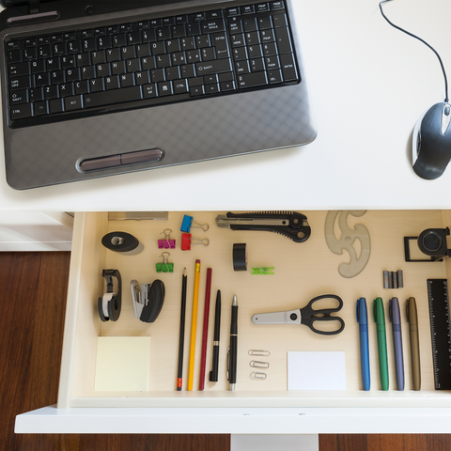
How far is the yellow pencil at 194,325 from me, looking through this camera?
83.9cm.

Less than 60cm from the camera: is that where the black scissors is? (Y/N)
N.

Depth check: which is nearer the camera, the black pencil at 181,332 or the spot at 156,127?
The spot at 156,127.

In this image, which is closer: the red pencil at 205,329 or the spot at 1,189?
The spot at 1,189.

What depth does the camera see the blue marker at 396,340 at?
81.5cm.

